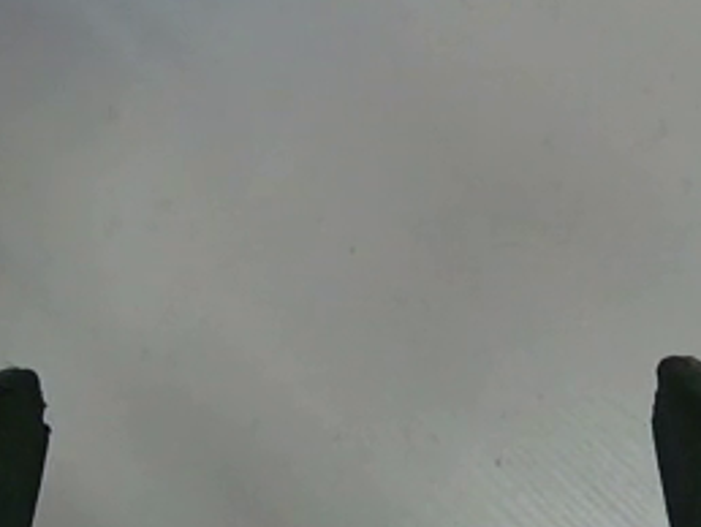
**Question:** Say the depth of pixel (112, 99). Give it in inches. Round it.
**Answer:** The depth is 14in.

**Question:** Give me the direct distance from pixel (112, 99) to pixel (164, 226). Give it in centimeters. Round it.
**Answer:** The distance is about 5cm.

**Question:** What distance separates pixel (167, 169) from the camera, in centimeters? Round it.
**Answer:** That's 36cm.

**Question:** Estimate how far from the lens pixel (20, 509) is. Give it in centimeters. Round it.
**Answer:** 14cm, roughly.

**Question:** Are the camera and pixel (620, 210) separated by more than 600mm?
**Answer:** no

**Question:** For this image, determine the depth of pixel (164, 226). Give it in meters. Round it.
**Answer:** Estimated at 0.35m.

